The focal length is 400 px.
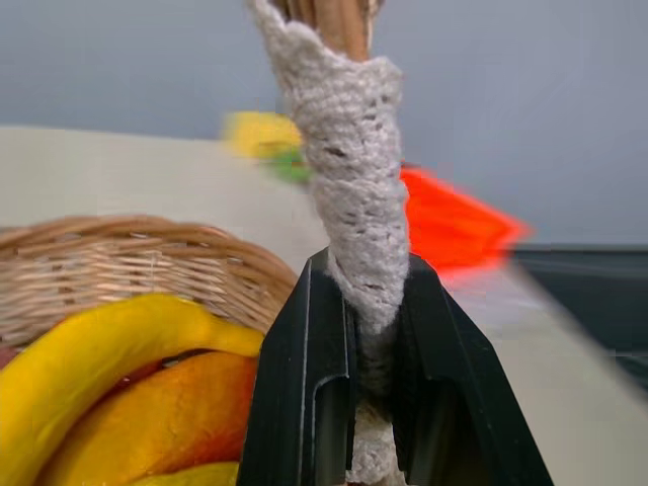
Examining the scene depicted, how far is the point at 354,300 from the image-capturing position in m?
0.07

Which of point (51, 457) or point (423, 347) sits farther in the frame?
point (51, 457)

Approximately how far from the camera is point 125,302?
16.9 centimetres

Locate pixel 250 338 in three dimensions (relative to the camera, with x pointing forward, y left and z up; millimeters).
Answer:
(196, 33, -47)

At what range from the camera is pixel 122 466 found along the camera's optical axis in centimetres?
13.2

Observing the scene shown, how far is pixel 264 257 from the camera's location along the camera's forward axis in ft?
0.68

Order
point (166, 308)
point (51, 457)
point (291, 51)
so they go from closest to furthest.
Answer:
point (291, 51) < point (51, 457) < point (166, 308)

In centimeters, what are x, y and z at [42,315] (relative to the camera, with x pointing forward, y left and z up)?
(19.2, 13.5, -3.6)

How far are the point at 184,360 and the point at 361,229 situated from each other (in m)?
0.14

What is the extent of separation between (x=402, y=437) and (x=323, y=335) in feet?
0.08

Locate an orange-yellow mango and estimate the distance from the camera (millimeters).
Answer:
(152, 424), 146 millimeters

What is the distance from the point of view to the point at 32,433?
0.12 m

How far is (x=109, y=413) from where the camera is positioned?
0.14m

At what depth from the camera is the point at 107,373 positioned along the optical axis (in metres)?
0.15

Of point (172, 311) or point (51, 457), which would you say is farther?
point (172, 311)

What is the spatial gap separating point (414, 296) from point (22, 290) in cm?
20.2

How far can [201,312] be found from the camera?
0.630ft
